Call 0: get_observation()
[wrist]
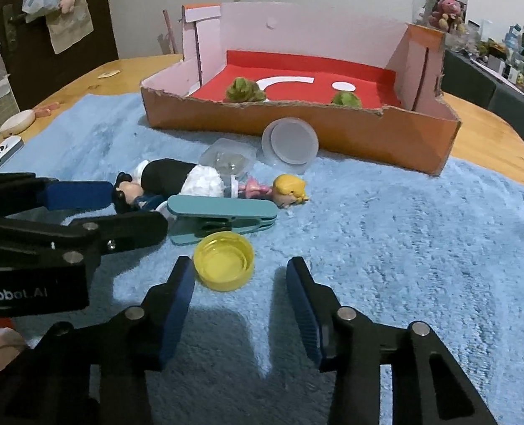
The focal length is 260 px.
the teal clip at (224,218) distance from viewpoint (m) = 0.137
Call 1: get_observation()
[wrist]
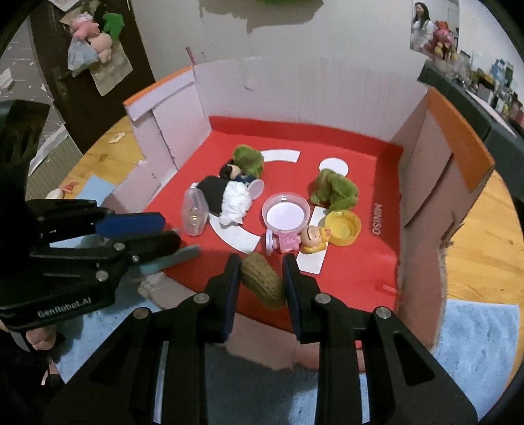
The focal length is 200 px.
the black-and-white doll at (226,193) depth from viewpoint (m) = 0.167
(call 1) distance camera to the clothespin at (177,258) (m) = 0.137
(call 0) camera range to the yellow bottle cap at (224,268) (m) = 0.127
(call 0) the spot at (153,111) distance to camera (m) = 0.214
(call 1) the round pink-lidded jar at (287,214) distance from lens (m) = 0.174
